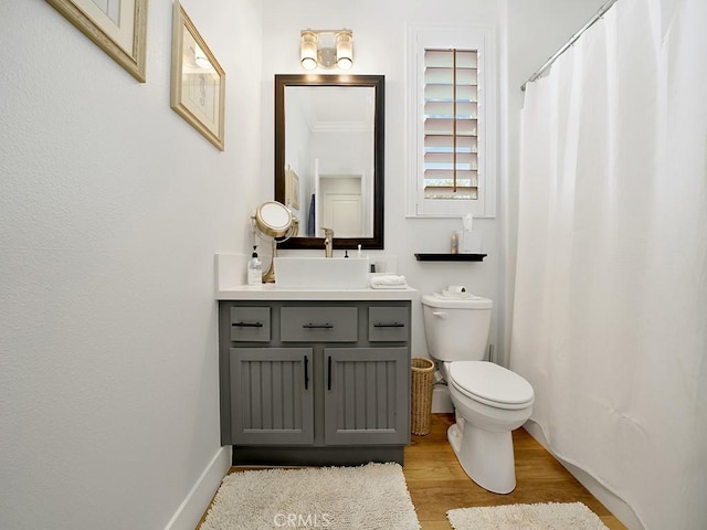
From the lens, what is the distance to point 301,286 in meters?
1.39

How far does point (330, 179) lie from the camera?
1859 mm

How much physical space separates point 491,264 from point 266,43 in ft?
6.70

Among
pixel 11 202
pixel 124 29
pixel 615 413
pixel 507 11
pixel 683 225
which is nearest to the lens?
pixel 11 202

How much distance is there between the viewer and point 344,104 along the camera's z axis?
73.2 inches

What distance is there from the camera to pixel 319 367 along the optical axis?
131 cm

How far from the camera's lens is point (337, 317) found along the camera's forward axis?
1.30 metres

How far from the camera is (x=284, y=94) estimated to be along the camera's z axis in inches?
73.4

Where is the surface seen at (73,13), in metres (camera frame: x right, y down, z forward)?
(-0.54, -0.49, 0.56)

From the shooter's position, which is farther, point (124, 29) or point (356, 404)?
point (356, 404)

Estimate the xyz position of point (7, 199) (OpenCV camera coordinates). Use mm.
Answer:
(-566, -107, 477)

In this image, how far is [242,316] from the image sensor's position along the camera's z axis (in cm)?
129

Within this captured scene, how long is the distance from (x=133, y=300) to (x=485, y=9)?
100 inches

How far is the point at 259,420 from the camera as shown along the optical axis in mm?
1296

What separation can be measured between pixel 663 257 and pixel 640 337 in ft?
0.93

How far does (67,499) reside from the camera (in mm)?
583

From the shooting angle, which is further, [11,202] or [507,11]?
[507,11]

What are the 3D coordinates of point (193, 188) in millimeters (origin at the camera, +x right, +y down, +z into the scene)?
(-583, -281, 1065)

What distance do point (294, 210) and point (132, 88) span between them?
3.69ft

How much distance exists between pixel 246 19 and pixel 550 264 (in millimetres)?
2070

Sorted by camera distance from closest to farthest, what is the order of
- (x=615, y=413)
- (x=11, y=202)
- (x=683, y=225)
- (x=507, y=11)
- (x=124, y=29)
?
1. (x=11, y=202)
2. (x=124, y=29)
3. (x=683, y=225)
4. (x=615, y=413)
5. (x=507, y=11)

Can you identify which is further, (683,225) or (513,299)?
(513,299)

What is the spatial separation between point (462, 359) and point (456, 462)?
1.64ft
